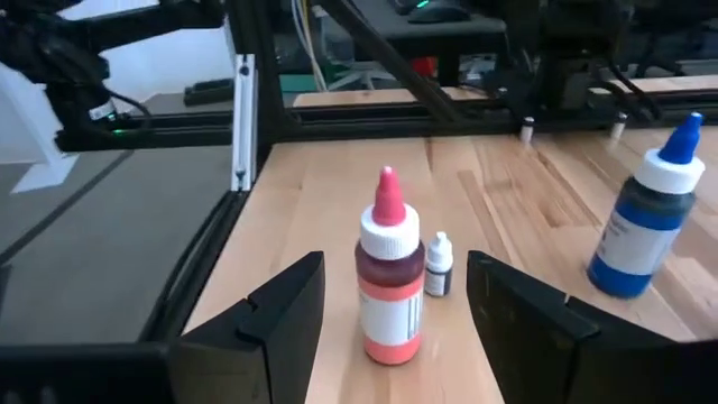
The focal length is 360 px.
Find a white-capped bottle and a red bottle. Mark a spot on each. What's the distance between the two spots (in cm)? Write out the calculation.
White-capped bottle: at (440, 250), depth ≈ 22.7 cm
Red bottle: at (389, 247), depth ≈ 15.9 cm
Gap in the image plane ≈ 3.8 cm
Depth gap = 22.7 − 15.9 = 6.8 cm
Distance = √(gap in the image plane² + depth gap²) = √(3.8² + 6.8²) = 7.8 cm
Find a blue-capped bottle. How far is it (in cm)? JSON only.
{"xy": [656, 196], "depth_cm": 19.8}
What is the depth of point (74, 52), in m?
0.41
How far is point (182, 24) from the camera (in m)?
0.56
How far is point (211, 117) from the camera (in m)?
0.49
